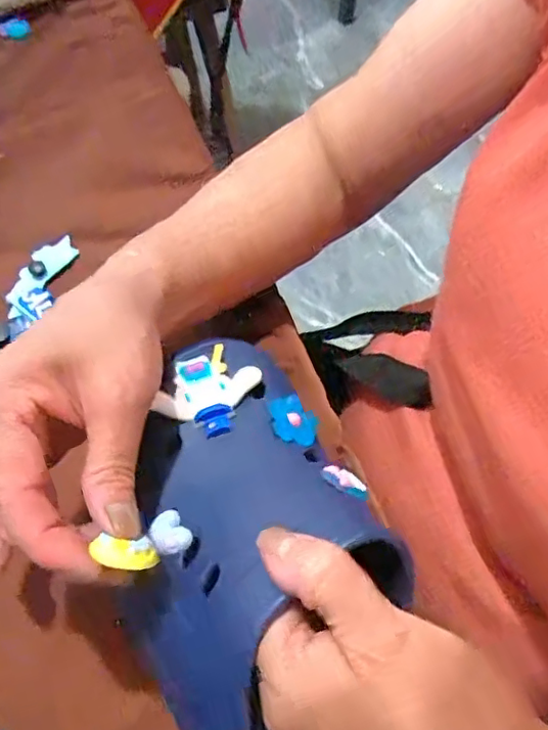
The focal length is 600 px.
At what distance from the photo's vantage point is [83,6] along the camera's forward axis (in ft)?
1.720

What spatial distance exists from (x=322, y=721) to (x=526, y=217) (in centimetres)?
19.5

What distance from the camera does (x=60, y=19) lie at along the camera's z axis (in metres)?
0.515

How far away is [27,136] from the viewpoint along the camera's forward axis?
0.448 metres

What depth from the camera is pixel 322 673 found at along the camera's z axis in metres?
0.176

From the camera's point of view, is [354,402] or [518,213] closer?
[518,213]

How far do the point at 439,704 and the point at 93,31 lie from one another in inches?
21.94

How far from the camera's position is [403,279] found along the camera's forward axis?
1.207m

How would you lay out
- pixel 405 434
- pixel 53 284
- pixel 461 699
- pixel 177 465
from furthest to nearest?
pixel 53 284, pixel 405 434, pixel 177 465, pixel 461 699

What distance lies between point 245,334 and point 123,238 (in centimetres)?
11.4

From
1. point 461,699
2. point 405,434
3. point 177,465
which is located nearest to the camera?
point 461,699

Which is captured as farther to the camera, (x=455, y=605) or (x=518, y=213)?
(x=455, y=605)

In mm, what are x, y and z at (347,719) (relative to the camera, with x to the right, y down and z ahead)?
(22, 109, 175)

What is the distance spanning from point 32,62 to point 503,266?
0.455 m

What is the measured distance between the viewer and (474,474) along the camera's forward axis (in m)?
0.293

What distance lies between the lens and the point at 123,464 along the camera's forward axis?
0.213 m

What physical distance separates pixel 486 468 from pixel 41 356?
0.201 m

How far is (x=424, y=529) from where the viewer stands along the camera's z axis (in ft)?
1.055

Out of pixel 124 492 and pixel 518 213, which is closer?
pixel 124 492

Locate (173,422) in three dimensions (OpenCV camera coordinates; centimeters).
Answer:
(-4.5, 2.7, 25.9)

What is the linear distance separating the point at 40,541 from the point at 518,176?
22.2 cm

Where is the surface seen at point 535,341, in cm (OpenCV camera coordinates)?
(9.9, -0.6, 24.4)

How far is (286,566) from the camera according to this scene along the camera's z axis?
0.187 meters
